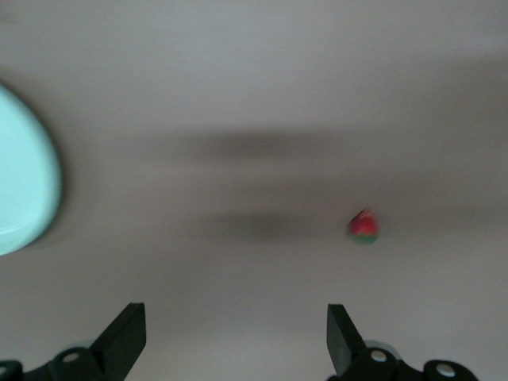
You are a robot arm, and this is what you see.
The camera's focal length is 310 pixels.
| the plate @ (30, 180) height off gripper centerline, wrist view (mm) | up: 62 |
| fingertip approach offset of the plate (mm) | 158 |
| lateral gap from the jaws to the plate (mm) | left: 225 |
